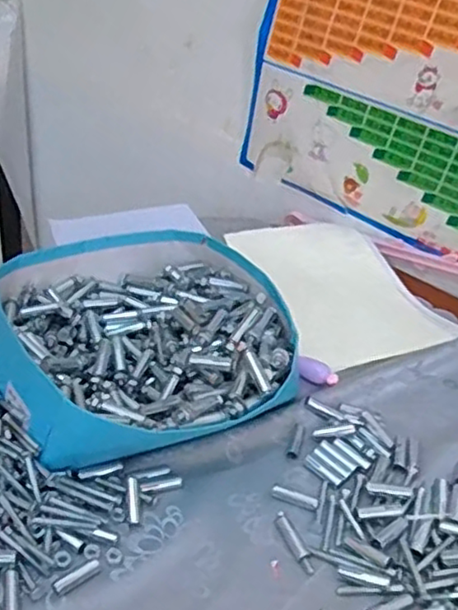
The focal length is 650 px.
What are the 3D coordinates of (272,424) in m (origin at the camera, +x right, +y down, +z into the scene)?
(0.039, 0.117, 0.641)

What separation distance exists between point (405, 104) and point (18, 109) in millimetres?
766

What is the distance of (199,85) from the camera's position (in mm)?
1096

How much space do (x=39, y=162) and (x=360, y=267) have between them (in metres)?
0.731

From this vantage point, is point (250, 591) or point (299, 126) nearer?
point (250, 591)

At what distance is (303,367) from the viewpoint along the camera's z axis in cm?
69.4

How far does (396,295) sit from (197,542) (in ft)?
1.510

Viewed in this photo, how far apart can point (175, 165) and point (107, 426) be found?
2.406 ft

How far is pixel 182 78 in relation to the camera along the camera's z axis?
1112 mm

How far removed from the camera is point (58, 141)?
1266 millimetres

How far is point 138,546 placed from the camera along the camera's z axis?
50.9 centimetres

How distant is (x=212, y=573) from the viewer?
1.650 ft

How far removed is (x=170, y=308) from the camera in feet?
2.240

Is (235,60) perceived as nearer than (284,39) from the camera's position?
No

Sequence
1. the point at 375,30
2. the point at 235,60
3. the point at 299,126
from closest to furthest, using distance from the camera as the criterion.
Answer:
the point at 375,30
the point at 299,126
the point at 235,60

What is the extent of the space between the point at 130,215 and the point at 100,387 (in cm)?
40.5

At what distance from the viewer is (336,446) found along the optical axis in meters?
0.627

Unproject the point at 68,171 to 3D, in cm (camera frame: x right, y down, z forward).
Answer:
(-32.3, -26.4, 128.5)

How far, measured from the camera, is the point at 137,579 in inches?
19.16

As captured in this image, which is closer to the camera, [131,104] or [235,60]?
[235,60]

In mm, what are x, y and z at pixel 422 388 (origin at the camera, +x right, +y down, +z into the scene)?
(199, 90, 726)

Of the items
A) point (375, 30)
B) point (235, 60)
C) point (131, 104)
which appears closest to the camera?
point (375, 30)

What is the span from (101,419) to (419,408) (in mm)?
340
